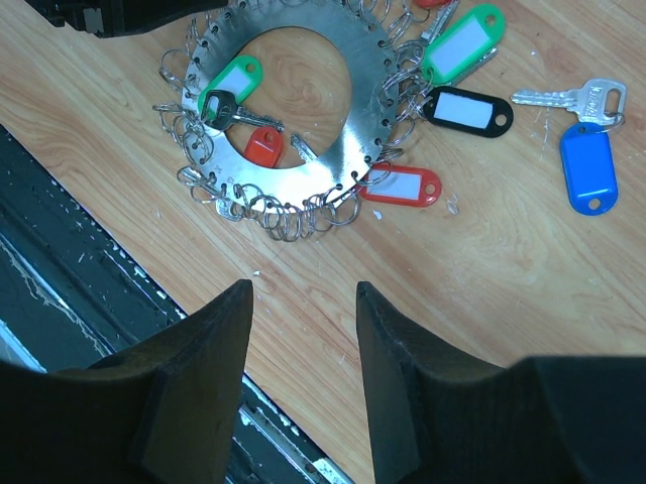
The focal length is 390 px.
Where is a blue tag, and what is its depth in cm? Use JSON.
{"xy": [586, 151], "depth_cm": 20.0}
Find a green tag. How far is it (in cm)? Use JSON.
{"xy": [478, 30], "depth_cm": 20.9}
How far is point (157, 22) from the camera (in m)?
0.19
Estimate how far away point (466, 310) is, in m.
0.23
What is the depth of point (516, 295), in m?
0.22
